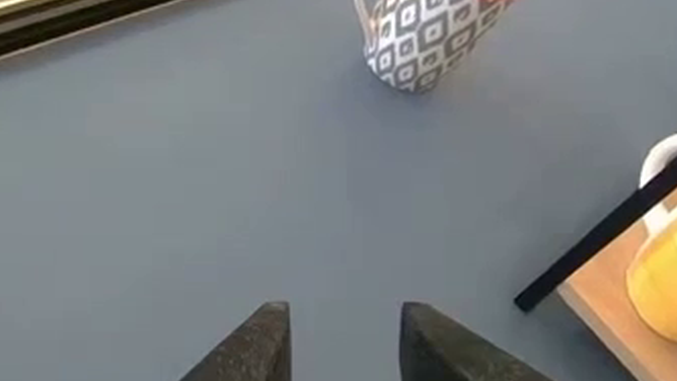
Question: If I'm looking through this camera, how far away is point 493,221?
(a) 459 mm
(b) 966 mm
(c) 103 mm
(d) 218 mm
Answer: a

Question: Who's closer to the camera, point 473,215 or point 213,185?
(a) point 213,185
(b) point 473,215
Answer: a

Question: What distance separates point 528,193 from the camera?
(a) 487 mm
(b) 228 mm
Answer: a

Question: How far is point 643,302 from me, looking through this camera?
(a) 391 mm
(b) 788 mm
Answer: a

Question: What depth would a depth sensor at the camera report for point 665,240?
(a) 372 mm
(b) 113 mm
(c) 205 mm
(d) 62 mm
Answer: a

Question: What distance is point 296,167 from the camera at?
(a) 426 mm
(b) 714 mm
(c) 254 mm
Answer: a

